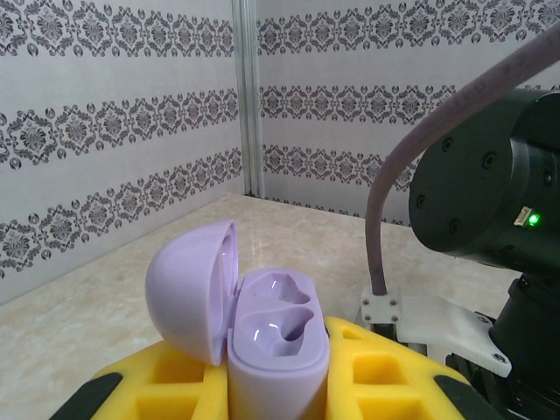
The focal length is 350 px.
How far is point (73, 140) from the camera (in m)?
0.495
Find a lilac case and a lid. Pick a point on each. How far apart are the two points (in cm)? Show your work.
Lilac case: at (269, 318), depth ~ 7.7 cm
Lid: at (191, 277), depth ~ 6.4 cm
Gap in the image plane ~ 1.8 cm
Depth gap = 7.7 - 6.4 = 1.3 cm
Distance = sqrt(gap in the image plane**2 + depth gap**2) = sqrt(1.8**2 + 1.3**2) = 2.2 cm
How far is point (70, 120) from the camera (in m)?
0.486
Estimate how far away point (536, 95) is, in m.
0.114
